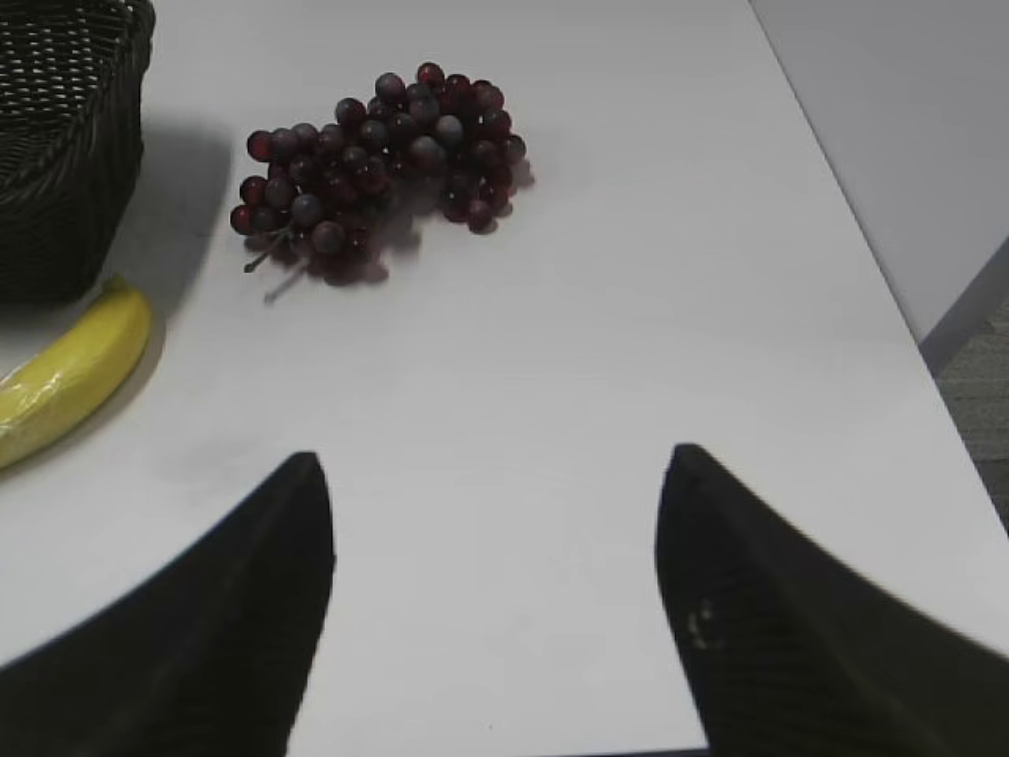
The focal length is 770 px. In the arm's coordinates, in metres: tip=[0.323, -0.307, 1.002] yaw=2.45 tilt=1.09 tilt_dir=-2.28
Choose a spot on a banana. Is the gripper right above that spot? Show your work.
Banana: at (63, 380)
Where the gripper would land: below the picture
Gap right in the picture ≈ -0.188 m
Gap up in the picture ≈ 0.157 m
Picture right, in the arm's axes = (cos(yaw), sin(yaw)) = (cos(2.45), sin(2.45)) = (-0.770, 0.638)
Picture up, in the arm's axes = (-sin(yaw), cos(yaw)) = (-0.638, -0.770)
Move = gap right * picture right + gap up * picture up = -0.188 * (-0.770, 0.638) + 0.157 * (-0.638, -0.770) = (0.045, -0.241) m
Goal = tip + move = (0.323, -0.307) + (0.045, -0.241) = (0.368, -0.548) m
Length of the move = sqrt(0.045^2 + (-0.241)^2) = 0.245 m
Lined up (within 0.02 m)? 0.245 >= 0.02, so no
